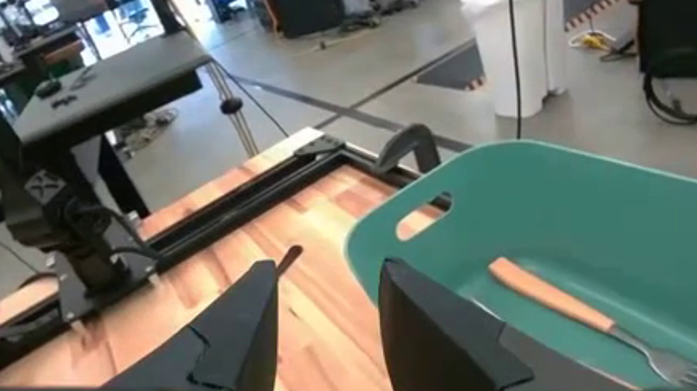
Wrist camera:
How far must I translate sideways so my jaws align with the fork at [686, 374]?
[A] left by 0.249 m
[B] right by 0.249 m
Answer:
B
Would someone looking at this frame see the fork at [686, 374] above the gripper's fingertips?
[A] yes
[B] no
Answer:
B
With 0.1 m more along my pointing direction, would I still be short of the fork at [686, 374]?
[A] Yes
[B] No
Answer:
A
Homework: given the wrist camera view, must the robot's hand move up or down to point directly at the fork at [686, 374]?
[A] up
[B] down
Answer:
B
